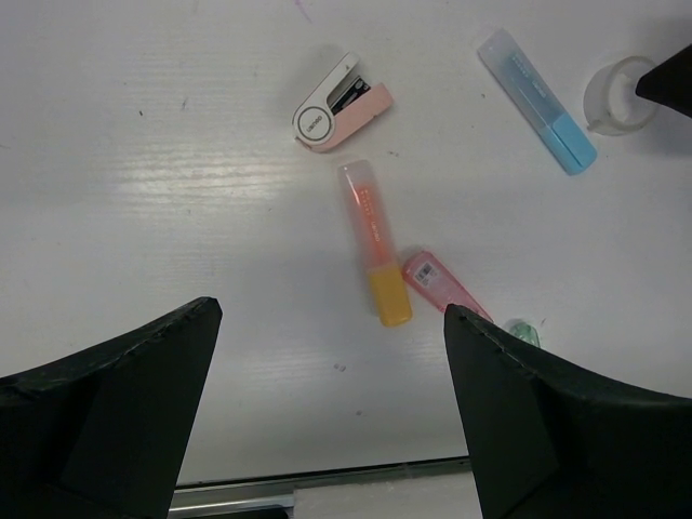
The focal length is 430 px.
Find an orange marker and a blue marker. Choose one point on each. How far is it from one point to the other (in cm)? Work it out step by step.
Orange marker: at (357, 175), depth ~ 28.7 cm
Blue marker: at (501, 53), depth ~ 28.9 cm
Offset in the image plane ~ 13.0 cm
Depth offset = 28.9 - 28.7 = 0.2 cm
Distance = sqrt(offset in the image plane**2 + depth offset**2) = sqrt(13.0**2 + 0.2**2) = 13.0 cm
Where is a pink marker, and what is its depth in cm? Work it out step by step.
Position in the image: (426, 275)
Opposite edges: (434, 306), (459, 281)
Span in the image = sqrt((459 - 434)**2 + (306 - 281)**2) = 35 px
Physical span ~ 2.5 cm
Distance = focal length * physical span / span in the image = 430 * 2.5 / 35 = 30.7 cm
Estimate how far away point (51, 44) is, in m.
0.26
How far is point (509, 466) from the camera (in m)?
0.09
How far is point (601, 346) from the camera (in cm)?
34.4
